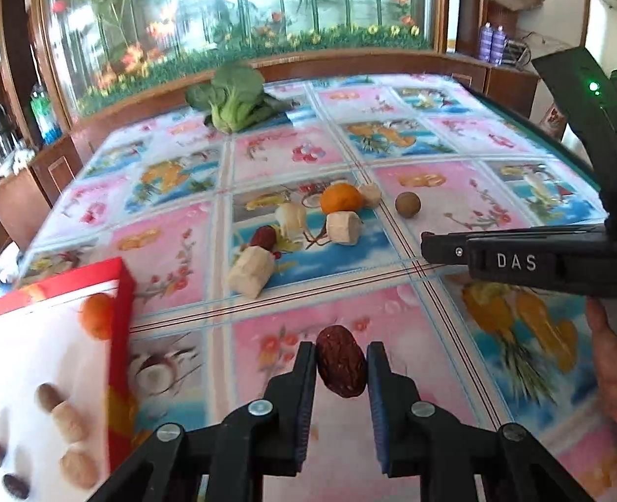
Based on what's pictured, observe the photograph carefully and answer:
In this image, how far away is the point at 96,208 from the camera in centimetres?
33.6

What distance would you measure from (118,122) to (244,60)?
0.612m

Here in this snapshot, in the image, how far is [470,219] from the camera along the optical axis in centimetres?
24.5

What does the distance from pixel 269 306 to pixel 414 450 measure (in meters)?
0.152

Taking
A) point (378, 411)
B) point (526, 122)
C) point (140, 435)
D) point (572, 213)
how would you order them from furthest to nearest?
point (526, 122) → point (572, 213) → point (140, 435) → point (378, 411)

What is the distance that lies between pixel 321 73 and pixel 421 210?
1.169 metres

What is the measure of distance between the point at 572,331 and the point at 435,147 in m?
0.274

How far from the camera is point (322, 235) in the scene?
245 mm

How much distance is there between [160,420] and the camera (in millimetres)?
147

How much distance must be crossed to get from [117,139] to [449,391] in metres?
0.696

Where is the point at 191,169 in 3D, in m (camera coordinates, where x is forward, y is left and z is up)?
(0.360, 0.151, 0.106)

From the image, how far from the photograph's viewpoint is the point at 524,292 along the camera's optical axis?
18.3 centimetres

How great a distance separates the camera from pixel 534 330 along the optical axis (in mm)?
159

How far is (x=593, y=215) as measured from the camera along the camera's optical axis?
239mm

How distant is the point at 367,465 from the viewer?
12.1 cm

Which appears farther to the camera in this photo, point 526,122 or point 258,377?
point 526,122

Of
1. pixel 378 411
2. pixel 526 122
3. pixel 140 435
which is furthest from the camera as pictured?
pixel 526 122

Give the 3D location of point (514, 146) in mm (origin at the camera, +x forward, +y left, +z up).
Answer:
(357, -302, 166)

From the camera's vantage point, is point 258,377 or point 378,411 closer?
point 378,411

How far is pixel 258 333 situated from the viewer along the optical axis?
0.186 metres

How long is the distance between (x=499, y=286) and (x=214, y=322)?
8.11 inches

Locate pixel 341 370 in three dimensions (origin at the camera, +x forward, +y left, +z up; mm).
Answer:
(105, -12, -44)

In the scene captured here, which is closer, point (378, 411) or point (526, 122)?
point (378, 411)
